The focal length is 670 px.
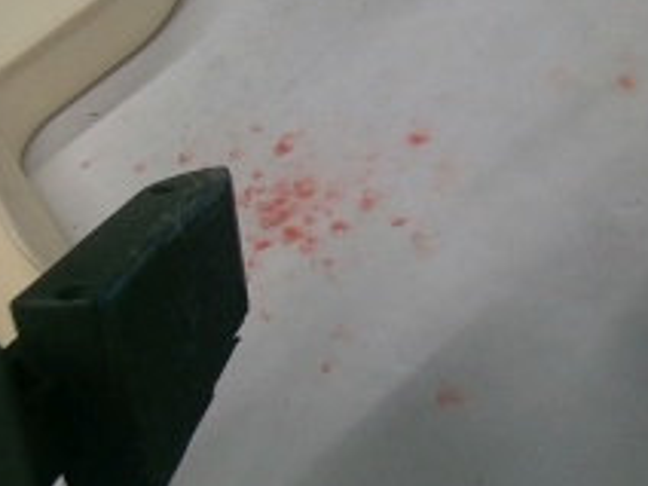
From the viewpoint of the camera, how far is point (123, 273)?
76 millimetres

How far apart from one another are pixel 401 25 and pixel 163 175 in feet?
0.224

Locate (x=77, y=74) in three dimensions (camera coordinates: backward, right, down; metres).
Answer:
(-0.191, -0.063, -0.044)

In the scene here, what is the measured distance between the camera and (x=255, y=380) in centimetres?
13.1

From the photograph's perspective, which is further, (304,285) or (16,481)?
(304,285)

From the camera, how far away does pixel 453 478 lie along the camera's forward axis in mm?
106

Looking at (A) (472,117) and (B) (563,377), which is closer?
(B) (563,377)

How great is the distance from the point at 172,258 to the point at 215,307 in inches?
0.53

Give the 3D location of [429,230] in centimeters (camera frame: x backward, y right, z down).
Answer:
(-13.2, 2.1, -0.2)

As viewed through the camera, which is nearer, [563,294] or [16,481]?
[16,481]

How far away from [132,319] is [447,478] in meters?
0.059

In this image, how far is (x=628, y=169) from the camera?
0.394 feet

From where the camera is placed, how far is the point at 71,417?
7.7 centimetres

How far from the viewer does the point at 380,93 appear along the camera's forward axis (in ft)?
0.509

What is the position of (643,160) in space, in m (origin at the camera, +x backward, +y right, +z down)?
(-0.120, 0.062, -0.016)

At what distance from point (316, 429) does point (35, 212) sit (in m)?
0.087

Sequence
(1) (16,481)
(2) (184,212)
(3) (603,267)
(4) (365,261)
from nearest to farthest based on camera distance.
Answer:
(1) (16,481) < (2) (184,212) < (3) (603,267) < (4) (365,261)

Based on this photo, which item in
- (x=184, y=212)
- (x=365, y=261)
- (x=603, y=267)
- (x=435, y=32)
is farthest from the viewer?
(x=435, y=32)

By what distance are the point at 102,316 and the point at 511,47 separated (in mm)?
111

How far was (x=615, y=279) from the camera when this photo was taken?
0.363 feet

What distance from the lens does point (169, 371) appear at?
3.29 inches

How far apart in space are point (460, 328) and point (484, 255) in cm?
1.5

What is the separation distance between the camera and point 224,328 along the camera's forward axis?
100 millimetres
